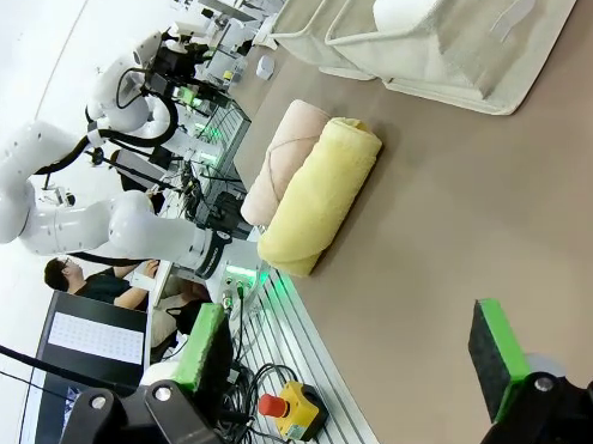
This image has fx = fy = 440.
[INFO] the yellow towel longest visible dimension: 22.7 cm
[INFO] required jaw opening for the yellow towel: 8.7 cm
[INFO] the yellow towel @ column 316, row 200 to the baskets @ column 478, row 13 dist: 30.0 cm
